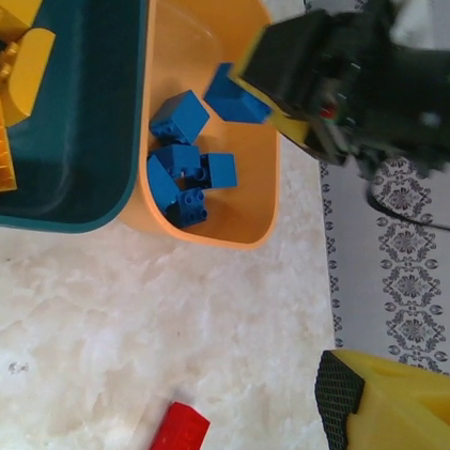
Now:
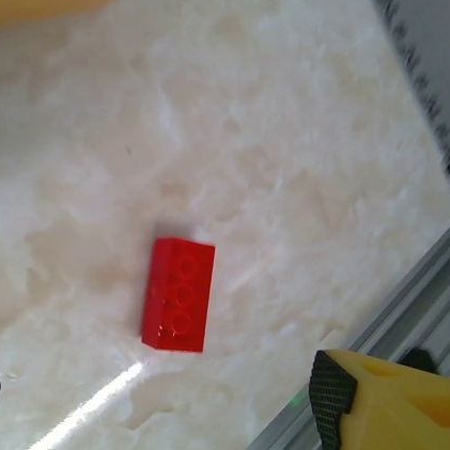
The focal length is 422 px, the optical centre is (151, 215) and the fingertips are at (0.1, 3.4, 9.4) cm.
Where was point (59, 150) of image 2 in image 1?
[144, 318]
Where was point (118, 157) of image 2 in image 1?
[172, 335]
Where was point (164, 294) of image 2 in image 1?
[174, 446]
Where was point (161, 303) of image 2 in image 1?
out of view
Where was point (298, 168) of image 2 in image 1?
[262, 381]
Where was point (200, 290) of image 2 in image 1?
out of view
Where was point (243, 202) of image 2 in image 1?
[225, 393]
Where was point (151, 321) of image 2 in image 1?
out of view
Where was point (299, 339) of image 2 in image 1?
out of view
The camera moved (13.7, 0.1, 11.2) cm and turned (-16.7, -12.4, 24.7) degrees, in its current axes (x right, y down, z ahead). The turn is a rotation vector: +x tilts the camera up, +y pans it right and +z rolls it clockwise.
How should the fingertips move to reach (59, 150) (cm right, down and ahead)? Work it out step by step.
Same point in image 1: (144, 318)
Lens distortion: small
Without the rotation = (144, 318) rotated by (16.7, 12.4, -24.7) degrees = (251, 171)
Shift in x = 251 − 59 = 192 px
Pixels from centre = 251 − 151 = 100 px
Depth = (focal length × move right − pixels from centre × move ahead) ÷ shift = (422 × 13.7 − 100 × 11.2) ÷ 192 = (5781.4 − 1120) ÷ 192 = 4661.4 ÷ 192 = 24.3 cm
Right of the camera = (x − centre x) × depth ÷ focal length = (59 − 151) × 24.3 ÷ 422 = -5.3 cm
Down from the camera = (y − centre y) × depth ÷ focal length = (150 − 215) × 24.3 ÷ 422 = -3.7 cm
Offset = (right, down, depth) − fingertips = (-5.3, -3.7, 24.3) − (0.1, 3.4, 9.4) = (-5.4, -7.1, 14.9) cm
Is that point where the fingertips would close? no
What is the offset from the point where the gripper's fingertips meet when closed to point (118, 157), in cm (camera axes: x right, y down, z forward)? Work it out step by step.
Same point in image 1: (172, 335)
Lens distortion: small
Without the rotation = (172, 335) rotated by (16.7, 12.4, -24.7) degrees = (285, 175)
Shift in x = 285 − 118 = 167 px
Pixels from centre = 285 − 151 = 134 px
Depth = (focal length × move right − pixels from centre × move ahead) ÷ shift = (422 × 13.7 − 134 × 11.2) ÷ 167 = (5781.4 − 1500.8) ÷ 167 = 4280.6 ÷ 167 = 25.6 cm
Right of the camera = (x − centre x) × depth ÷ focal length = (118 − 151) × 25.6 ÷ 422 = -2.0 cm
Down from the camera = (y − centre y) × depth ÷ focal length = (157 − 215) × 25.6 ÷ 422 = -3.5 cm
Offset = (right, down, depth) − fingertips = (-2.0, -3.5, 25.6) − (0.1, 3.4, 9.4) = (-2.1, -6.9, 16.2) cm
Is that point where the fingertips would close? no
